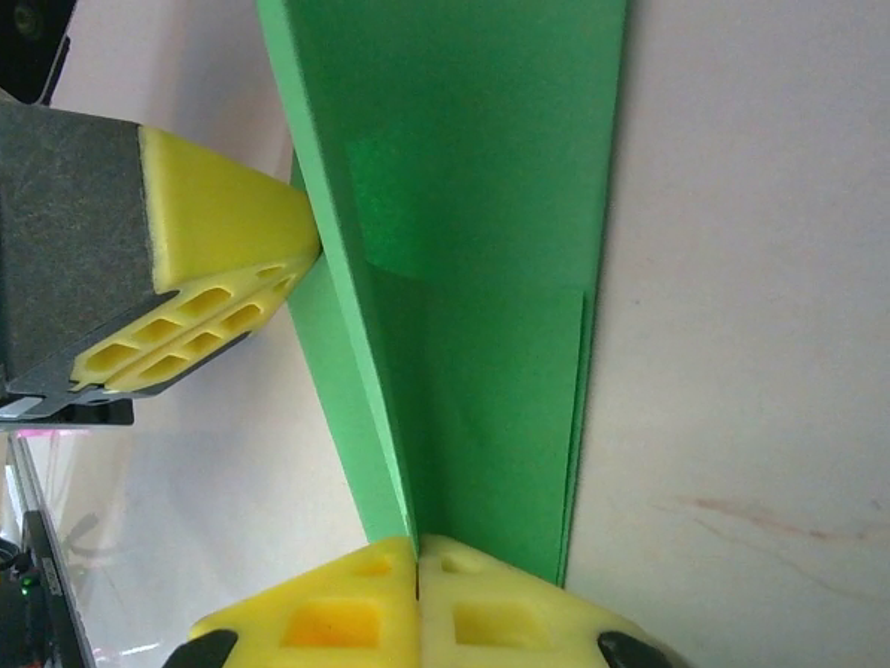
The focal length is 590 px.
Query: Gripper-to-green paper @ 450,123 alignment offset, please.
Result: 0.5 cm to the right; 6.4 cm up
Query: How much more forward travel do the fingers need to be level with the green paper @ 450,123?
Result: 3.3 cm
